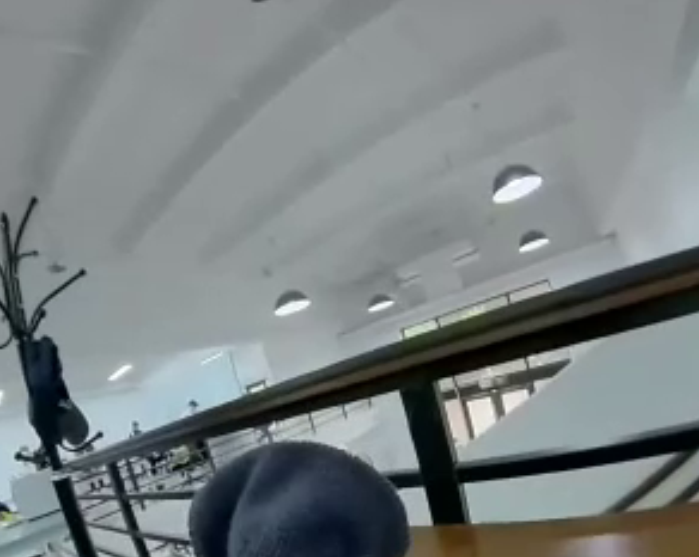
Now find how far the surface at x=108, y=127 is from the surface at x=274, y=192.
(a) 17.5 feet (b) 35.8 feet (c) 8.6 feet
c
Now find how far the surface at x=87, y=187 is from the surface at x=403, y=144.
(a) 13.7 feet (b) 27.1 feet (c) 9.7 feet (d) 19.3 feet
a
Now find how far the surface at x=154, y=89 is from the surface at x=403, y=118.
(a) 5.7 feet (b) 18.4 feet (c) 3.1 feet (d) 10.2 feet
d
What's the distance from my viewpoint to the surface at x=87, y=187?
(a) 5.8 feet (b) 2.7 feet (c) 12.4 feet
c
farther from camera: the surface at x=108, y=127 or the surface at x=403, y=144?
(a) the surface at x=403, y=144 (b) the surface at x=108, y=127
a
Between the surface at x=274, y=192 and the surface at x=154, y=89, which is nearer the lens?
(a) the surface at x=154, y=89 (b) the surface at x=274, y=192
a
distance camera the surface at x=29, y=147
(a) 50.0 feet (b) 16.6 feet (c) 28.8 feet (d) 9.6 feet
d
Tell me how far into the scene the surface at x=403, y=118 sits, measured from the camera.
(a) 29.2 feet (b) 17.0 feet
b
